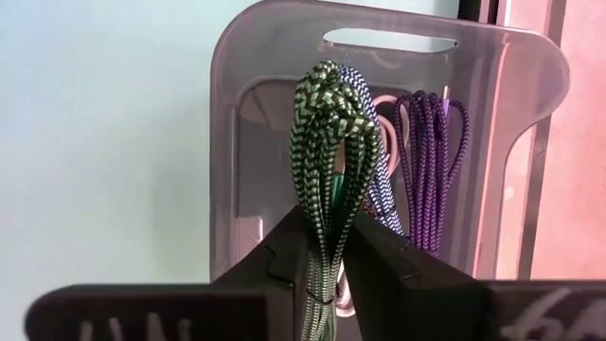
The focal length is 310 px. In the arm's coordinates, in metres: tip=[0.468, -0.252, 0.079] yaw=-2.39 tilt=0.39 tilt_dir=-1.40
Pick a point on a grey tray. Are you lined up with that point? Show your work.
Grey tray: pixel (246, 114)
Spot straight below the gripper: (290, 197)
Gap right in the picture ≈ -0.026 m
Gap up in the picture ≈ 0.048 m
Picture right, in the arm's axes = (cos(yaw), sin(yaw)) = (cos(-2.39), sin(-2.39)) = (-0.731, -0.683)
Picture up, in the arm's axes = (-sin(yaw), cos(yaw)) = (0.683, -0.731)
Move = gap right × picture right + gap up × picture up = -0.026 × (-0.731, -0.683) + 0.048 × (0.683, -0.731) = (0.052, -0.017) m
Goal = tip + move = (0.468, -0.252) + (0.052, -0.017) = (0.520, -0.269) m
Distance to move = √(0.052² + (-0.017)²) = 0.055 m
Lined up (within 0.02 m)? 0.055 ≥ 0.02, so no
